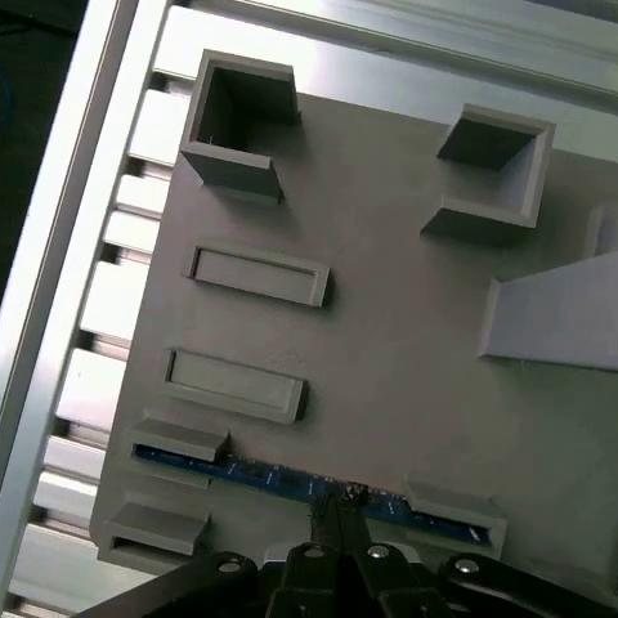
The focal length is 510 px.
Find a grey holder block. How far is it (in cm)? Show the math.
Location: (496, 151)
Endpoints: (476, 241), (502, 112)
Apparent size = sqrt((502 - 476)^2 + (241 - 112)^2) = 132 px
True size: about 4.7 cm
Distance from the camera = focal length * true size / apparent size = 510 * 4.7 / 132 = 18.2 cm
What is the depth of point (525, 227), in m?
0.172
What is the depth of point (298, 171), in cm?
21.6
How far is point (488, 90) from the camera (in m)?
0.220
